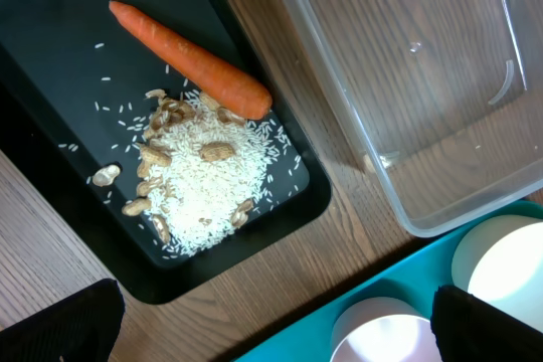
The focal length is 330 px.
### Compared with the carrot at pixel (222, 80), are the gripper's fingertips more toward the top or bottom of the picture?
Bottom

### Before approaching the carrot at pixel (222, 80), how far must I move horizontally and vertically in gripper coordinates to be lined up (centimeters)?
Left 4.0cm, then up 3.4cm

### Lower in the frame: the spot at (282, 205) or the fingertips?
The fingertips

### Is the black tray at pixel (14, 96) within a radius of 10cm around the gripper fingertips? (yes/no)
No

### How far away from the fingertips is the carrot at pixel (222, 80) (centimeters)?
About 18.1cm

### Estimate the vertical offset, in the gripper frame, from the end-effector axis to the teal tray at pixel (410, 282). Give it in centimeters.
Down 16.7cm

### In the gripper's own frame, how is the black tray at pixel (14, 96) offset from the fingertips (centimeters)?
Left 20.4cm, then up 2.2cm, then forward 18.3cm

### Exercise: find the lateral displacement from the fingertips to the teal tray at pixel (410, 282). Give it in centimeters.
Right 13.6cm

